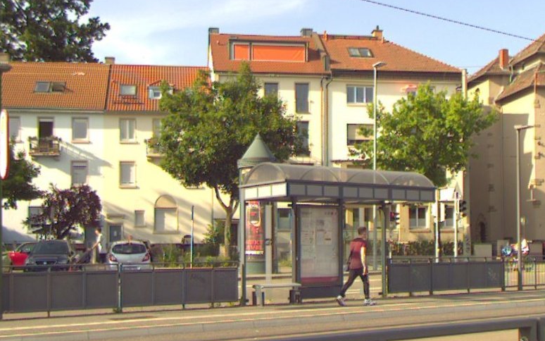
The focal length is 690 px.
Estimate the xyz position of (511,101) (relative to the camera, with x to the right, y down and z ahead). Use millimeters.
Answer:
(18608, -5115, 55588)

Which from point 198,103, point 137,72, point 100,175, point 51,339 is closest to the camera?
point 51,339

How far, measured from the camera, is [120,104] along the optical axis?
4778 cm

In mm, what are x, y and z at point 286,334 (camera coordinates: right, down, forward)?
(216, 2453, 10695)

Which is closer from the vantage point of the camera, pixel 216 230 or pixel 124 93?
pixel 216 230

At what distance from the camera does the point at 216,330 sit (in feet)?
37.0

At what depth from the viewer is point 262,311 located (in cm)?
1241

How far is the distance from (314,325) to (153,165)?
37707mm

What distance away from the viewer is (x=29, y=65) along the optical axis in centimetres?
5100

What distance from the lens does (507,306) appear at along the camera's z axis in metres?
15.3

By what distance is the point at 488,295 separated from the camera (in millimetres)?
15643

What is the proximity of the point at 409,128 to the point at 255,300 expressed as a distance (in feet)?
96.2

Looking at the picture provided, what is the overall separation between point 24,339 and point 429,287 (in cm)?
1227

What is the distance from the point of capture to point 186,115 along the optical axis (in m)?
37.9

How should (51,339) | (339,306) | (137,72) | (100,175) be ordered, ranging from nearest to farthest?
(51,339), (339,306), (100,175), (137,72)

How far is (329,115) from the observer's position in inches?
1981

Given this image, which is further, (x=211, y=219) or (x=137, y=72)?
(x=137, y=72)

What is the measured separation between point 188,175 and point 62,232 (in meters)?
12.4

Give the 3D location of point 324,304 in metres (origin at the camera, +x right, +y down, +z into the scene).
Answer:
(1.04, 2.56, 13.70)

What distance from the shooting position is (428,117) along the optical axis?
37310 millimetres

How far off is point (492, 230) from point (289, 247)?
4439 cm

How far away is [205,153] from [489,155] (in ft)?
96.1

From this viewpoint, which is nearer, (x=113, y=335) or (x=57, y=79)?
(x=113, y=335)
